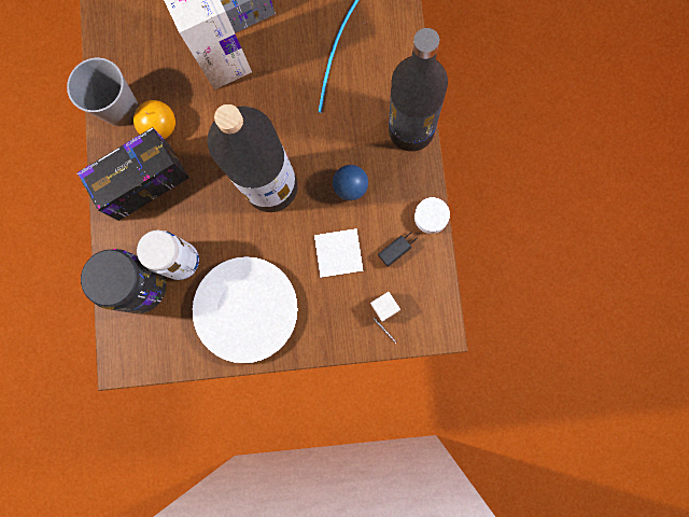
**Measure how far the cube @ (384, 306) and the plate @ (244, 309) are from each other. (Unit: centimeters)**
around 22.3 centimeters

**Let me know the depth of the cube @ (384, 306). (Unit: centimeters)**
around 96.4 centimeters

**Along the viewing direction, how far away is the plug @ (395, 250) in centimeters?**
around 98.9 centimeters

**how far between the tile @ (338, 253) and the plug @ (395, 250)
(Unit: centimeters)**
around 9.2 centimeters

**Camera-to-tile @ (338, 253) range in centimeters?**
around 100.9 centimeters

